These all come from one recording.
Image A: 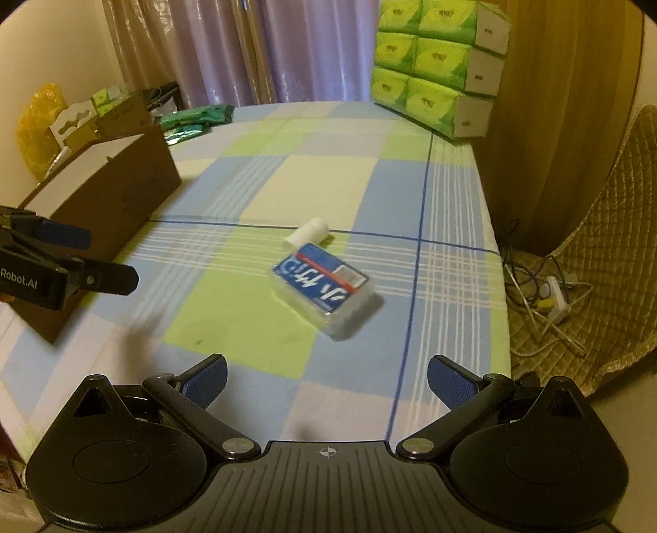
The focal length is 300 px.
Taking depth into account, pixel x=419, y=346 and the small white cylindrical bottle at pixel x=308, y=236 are 15cm apart.
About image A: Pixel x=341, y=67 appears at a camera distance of 126cm.
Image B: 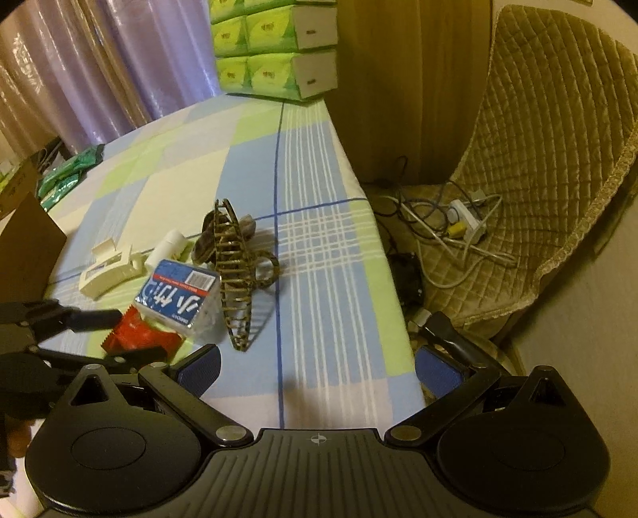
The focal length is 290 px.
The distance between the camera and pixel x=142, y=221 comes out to 34cm.
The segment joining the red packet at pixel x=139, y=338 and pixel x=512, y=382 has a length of 25cm.
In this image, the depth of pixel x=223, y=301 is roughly 22cm.
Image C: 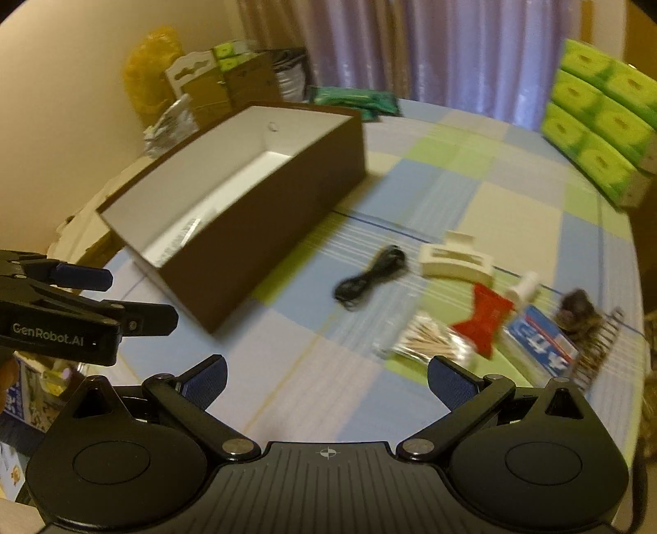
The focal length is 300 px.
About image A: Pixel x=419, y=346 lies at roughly 24cm from the camera.
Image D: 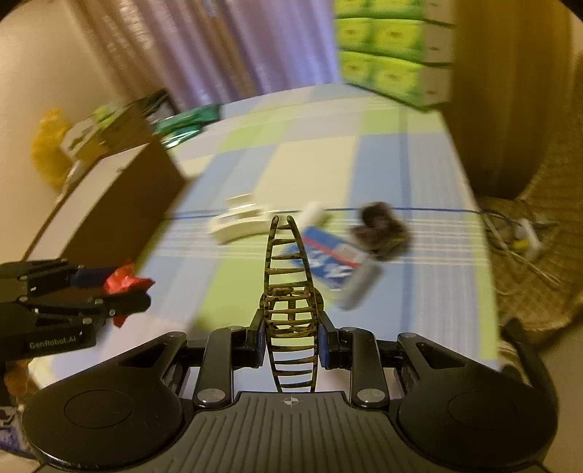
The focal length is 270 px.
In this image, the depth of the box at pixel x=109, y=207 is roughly 34cm.
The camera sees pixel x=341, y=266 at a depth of 25cm.
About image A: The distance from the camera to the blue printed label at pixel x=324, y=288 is 25cm.
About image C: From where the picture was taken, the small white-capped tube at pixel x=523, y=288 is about 28cm away.
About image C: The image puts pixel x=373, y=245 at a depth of 38cm.
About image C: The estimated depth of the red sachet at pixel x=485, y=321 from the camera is 27cm.
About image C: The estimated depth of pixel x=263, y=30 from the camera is 146cm.
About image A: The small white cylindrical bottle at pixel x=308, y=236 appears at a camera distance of 31cm.
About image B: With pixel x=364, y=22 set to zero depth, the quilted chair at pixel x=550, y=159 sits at -7cm.
